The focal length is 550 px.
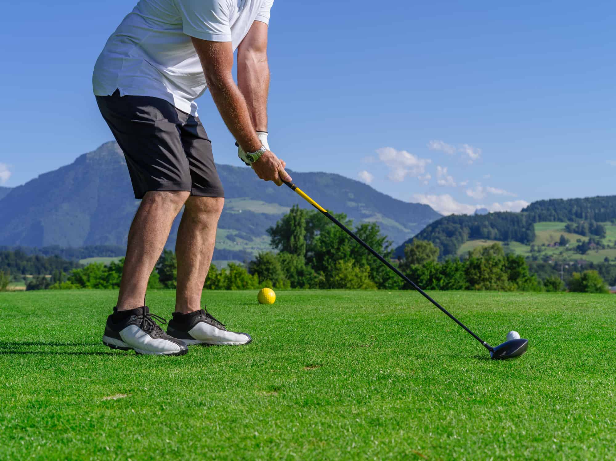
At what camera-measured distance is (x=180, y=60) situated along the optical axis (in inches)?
146

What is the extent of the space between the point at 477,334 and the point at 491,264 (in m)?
77.0

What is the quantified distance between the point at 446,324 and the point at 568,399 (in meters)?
2.65

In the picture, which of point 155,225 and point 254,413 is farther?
point 155,225

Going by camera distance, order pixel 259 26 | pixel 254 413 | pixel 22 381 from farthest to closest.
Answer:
pixel 259 26 > pixel 22 381 > pixel 254 413

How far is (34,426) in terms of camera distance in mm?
1924

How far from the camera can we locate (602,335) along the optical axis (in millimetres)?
4277

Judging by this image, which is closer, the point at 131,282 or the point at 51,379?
the point at 51,379

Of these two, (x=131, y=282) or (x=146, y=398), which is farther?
(x=131, y=282)

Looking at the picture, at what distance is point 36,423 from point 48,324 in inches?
131

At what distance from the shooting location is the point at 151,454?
5.36 ft

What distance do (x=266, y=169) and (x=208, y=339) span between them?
4.13ft

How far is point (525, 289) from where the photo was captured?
76125mm

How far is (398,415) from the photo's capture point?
2.01 metres

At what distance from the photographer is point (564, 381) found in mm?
2623

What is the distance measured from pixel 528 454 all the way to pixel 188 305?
2.79 m

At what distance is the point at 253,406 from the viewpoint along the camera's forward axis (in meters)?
2.13

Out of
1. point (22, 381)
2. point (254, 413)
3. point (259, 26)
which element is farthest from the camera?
point (259, 26)

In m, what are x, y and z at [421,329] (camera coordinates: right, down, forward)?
(0.95, 0.83, 4.59)

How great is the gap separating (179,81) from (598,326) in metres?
4.09

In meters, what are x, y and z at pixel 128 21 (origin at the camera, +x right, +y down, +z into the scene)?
(-1.21, -1.42, 3.69)

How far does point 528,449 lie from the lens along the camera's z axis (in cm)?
168

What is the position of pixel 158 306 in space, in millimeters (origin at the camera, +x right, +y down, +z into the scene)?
(-2078, 1057, 7609)
